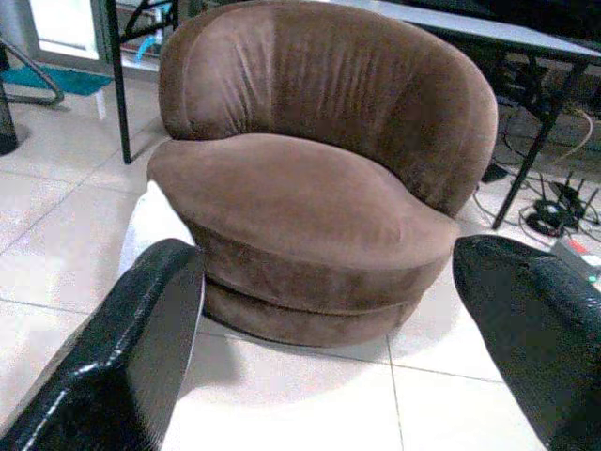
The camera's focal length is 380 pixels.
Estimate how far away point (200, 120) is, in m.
0.97
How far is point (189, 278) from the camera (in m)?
0.09
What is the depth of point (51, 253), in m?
1.10
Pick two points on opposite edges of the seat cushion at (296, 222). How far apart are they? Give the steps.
Actual size ≈ 68.2 cm
Endpoints: (149, 173), (438, 270)
Size in pixels = √((438 - 149)² + (270 - 173)²) = 305 px
